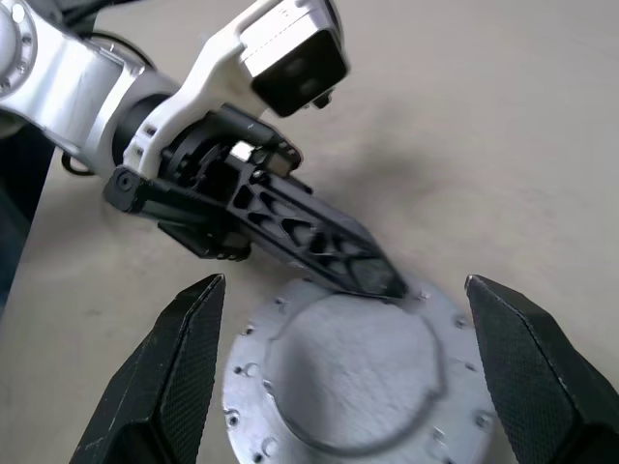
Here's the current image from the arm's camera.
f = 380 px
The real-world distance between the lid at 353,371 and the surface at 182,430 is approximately 64 mm.
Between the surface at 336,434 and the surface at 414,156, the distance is 173 mm.
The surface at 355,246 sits 129 mm from the camera.
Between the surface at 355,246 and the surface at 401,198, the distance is 92 mm.
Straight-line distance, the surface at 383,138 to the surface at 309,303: 153 mm.
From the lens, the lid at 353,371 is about 119 mm away.
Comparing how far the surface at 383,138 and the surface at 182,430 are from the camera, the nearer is the surface at 182,430.
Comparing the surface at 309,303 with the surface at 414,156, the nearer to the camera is the surface at 309,303.
